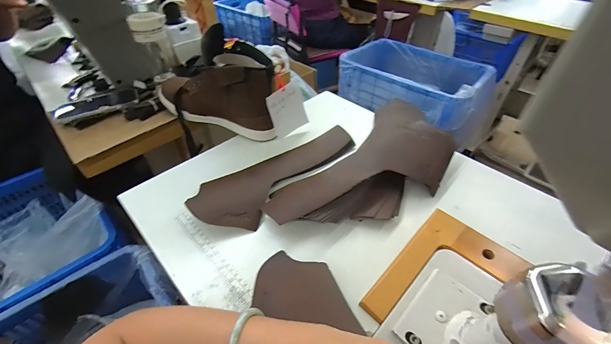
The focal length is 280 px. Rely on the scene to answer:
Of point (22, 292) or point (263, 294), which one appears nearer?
point (263, 294)

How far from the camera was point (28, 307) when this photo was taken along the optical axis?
1.706 ft

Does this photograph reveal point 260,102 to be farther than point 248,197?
Yes

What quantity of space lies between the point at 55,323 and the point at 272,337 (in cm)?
56.2

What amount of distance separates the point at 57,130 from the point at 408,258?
2.332ft

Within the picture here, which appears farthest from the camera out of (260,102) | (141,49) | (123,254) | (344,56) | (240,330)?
(344,56)

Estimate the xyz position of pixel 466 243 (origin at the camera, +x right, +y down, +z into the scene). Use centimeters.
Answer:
(22.1, 9.8, 38.7)

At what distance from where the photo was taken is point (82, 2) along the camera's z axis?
0.548 metres

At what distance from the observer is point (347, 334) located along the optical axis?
0.858 ft

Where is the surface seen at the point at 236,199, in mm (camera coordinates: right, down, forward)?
(-110, 45, 448)

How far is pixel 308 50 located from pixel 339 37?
18.0 centimetres

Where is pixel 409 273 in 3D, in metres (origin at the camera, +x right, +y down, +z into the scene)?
(0.136, 0.133, 0.368)

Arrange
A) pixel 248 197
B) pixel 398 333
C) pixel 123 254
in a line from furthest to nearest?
pixel 123 254 > pixel 248 197 > pixel 398 333

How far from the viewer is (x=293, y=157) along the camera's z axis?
0.532 m

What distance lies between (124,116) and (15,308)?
403 mm

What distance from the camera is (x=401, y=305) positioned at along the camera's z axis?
343mm

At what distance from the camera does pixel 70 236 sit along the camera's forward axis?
0.714 m

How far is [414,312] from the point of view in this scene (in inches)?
13.02

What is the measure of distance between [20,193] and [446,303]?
1.134m

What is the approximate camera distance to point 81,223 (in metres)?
0.680

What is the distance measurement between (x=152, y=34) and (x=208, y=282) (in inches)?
20.45

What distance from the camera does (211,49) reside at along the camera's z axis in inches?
19.76

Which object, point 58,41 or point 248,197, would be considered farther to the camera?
point 58,41
